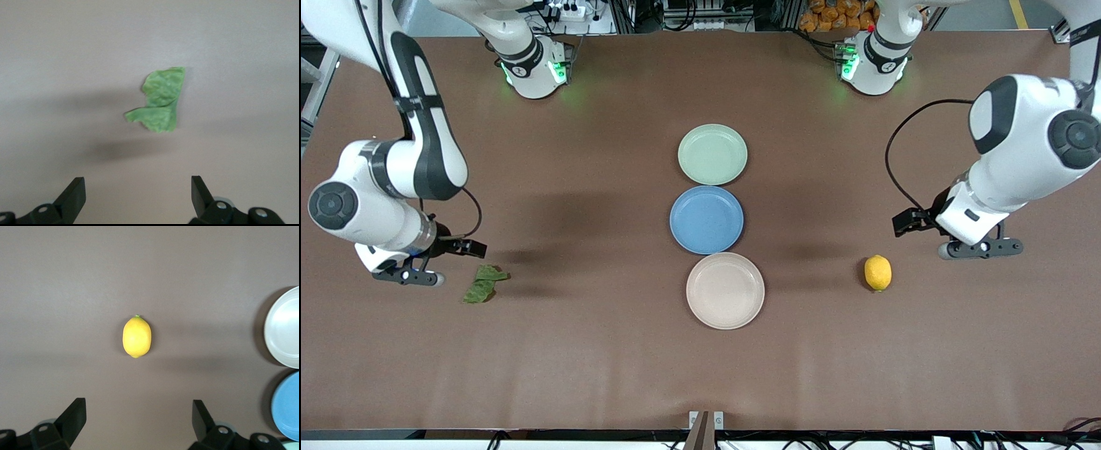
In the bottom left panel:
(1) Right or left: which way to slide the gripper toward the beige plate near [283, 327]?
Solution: right
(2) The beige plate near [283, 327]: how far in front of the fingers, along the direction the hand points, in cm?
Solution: about 27.3 cm
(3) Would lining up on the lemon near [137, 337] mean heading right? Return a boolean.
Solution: false
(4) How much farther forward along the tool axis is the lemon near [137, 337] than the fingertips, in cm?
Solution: about 21.2 cm
